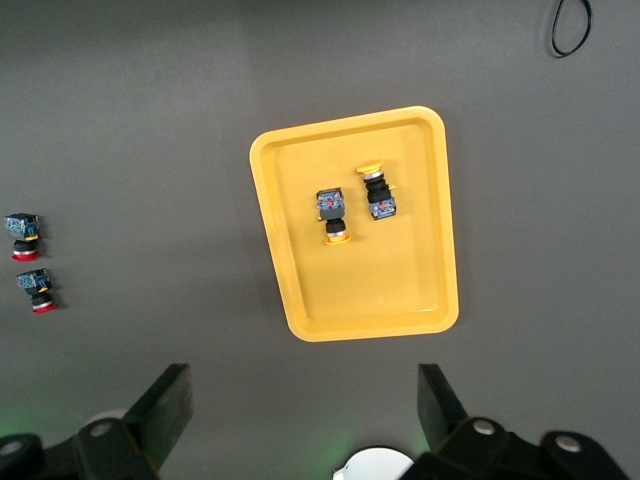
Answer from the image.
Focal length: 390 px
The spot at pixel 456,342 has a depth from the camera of 24.6 inches.
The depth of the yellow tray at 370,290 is 24.2 inches.
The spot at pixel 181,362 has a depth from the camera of 28.4 inches.
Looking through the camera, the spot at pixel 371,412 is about 27.4 inches away.
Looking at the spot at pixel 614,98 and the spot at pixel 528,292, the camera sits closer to the spot at pixel 614,98.
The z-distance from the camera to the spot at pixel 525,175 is 20.7 inches.
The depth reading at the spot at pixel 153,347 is 28.4 inches.
